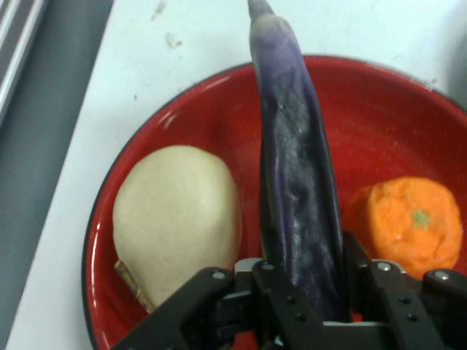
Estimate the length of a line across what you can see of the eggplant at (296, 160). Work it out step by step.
Actual span ≈ 2.7 cm
Endpoints: (261, 164), (330, 157)
Apparent span = √((330 − 261)² + (164 − 157)²) = 69 px
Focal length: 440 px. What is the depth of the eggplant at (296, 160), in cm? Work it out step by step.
Distance from the camera = focal length × actual span ÷ apparent span = 440 × 2.7 ÷ 69 = 17.2 cm
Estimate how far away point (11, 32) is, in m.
0.359
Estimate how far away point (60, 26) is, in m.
0.382
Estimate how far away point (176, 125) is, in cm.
28.4
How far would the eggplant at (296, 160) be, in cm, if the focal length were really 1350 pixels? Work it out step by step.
Distance from the camera = focal length × actual span ÷ apparent span = 1350 × 2.7 ÷ 69 = 52.8 cm
